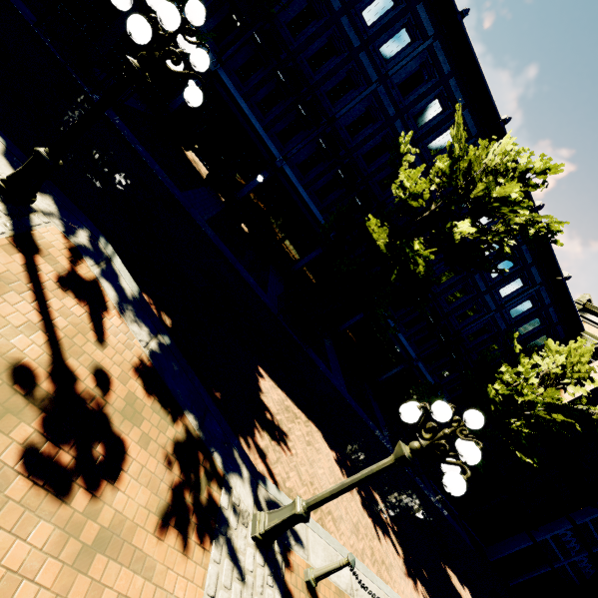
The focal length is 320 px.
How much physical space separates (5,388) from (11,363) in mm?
301

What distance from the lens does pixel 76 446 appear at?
10.9ft

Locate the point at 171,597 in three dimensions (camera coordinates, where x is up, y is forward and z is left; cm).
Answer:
(-312, 325, 133)

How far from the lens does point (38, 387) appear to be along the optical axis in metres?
3.36

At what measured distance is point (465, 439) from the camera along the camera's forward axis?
4045mm

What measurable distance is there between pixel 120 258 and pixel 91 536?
4.74 m

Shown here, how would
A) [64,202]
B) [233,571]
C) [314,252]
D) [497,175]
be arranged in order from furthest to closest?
1. [314,252]
2. [497,175]
3. [64,202]
4. [233,571]

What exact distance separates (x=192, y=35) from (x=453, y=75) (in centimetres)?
1621

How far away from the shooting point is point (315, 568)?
18.0 feet

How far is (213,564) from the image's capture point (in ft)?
12.6

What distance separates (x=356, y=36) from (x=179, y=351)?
16.5 m

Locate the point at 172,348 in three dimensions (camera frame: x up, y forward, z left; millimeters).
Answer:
(-900, 5671, 2275)

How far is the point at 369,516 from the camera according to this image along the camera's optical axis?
30.1ft

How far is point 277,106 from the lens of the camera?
15792mm

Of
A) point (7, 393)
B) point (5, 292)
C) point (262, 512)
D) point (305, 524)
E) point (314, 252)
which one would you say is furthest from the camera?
point (314, 252)

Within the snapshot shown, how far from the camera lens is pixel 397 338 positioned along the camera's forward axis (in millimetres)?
20733

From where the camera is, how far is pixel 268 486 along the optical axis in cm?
567

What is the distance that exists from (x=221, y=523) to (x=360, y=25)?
19.1 meters

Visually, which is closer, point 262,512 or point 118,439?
point 118,439

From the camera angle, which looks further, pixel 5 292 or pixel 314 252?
pixel 314 252

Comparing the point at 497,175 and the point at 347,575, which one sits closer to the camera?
the point at 347,575

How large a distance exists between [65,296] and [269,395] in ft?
17.1

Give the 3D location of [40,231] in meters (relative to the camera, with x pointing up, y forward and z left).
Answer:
(1.00, 4.71, 3.84)
